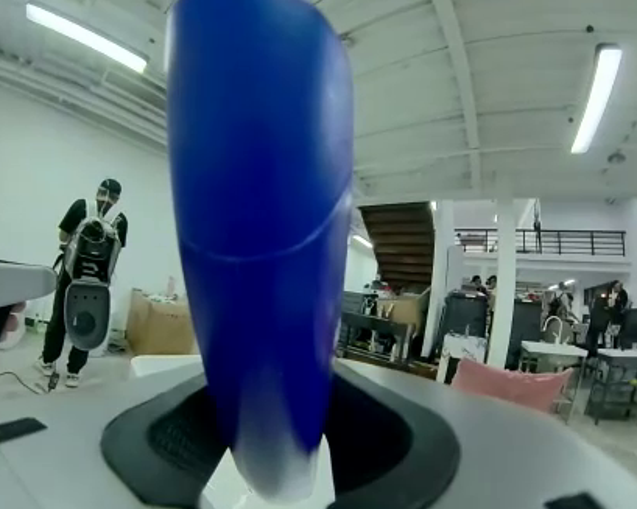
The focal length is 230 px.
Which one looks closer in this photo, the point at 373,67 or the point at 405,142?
the point at 373,67

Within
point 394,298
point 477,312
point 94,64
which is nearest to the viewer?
point 94,64

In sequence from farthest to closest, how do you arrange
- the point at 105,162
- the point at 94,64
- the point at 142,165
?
the point at 142,165 > the point at 105,162 > the point at 94,64

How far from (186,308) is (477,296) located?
3.643 meters

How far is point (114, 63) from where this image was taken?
1.316 meters

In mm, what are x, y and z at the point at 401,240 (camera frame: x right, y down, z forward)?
(1636, -266, 4613)

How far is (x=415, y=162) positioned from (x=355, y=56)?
177.1cm

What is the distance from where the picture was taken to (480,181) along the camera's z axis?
2.935 meters

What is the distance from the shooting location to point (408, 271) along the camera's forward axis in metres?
4.977

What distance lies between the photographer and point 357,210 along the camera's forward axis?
4709 mm

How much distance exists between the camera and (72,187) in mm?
1753

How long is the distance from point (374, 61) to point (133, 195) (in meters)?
3.051

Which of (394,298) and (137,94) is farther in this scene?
(394,298)

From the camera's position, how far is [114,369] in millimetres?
1567

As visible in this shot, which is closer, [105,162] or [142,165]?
[105,162]

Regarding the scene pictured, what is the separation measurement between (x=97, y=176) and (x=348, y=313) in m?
3.656

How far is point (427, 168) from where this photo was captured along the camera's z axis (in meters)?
3.063

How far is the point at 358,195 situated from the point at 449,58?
2590mm

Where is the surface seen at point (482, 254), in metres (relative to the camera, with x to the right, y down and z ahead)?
(5.464, 0.055, 7.247)

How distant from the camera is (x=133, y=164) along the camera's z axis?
91.36 inches

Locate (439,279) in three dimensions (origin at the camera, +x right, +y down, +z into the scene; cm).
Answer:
(186.9, 39.1, 350.0)

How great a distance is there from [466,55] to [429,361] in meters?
3.460

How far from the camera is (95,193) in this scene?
1.988 m
